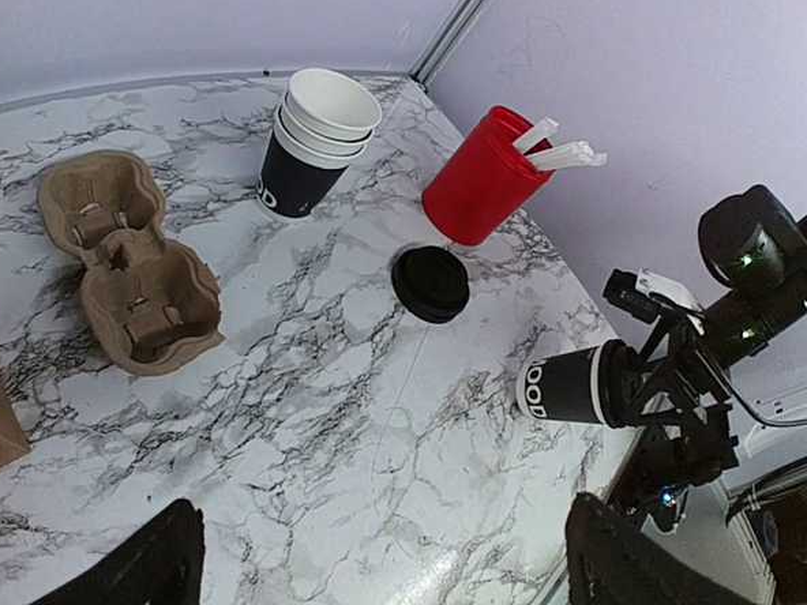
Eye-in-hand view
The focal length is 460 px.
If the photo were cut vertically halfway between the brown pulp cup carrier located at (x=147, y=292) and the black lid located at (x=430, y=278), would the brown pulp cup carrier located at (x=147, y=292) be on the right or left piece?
left

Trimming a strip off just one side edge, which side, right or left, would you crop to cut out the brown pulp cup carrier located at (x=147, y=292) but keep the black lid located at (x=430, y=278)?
left

